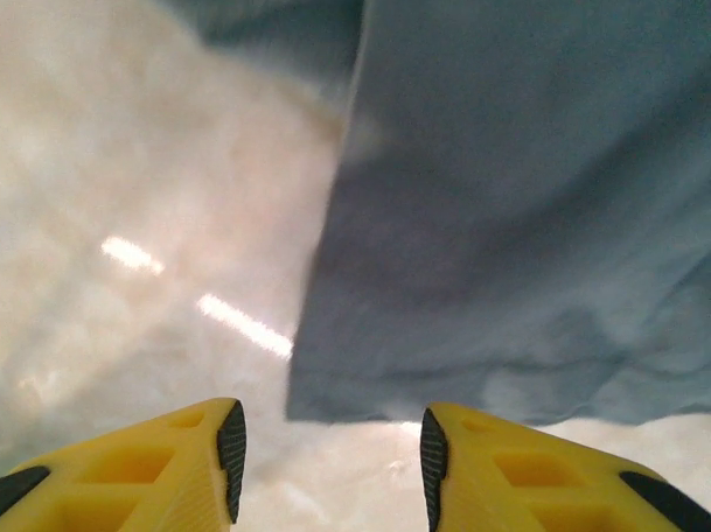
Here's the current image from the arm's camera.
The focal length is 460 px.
forward end effector travel left to the grey fabric at 513,266 = 7.4 centimeters.
the grey fabric at 513,266 offset left or right of the fingertips = 6.3 centimeters right.
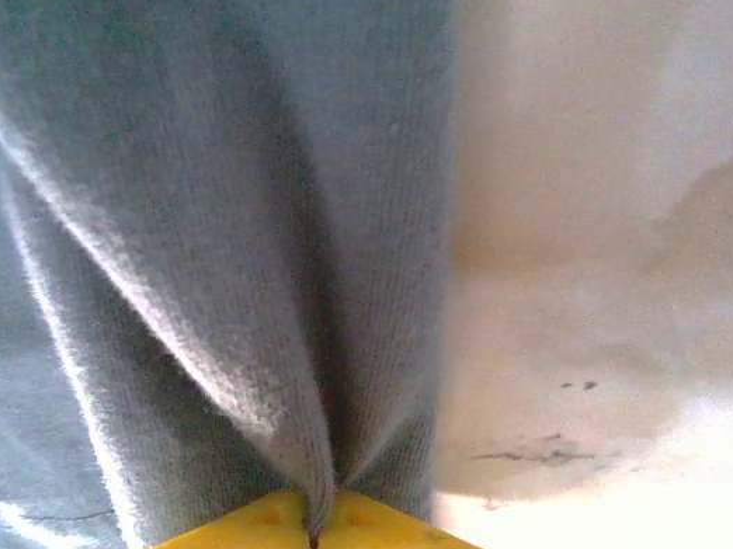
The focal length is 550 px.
the grey cloth at 190,156 offset left or right of the fingertips = 1.6 centimeters left.
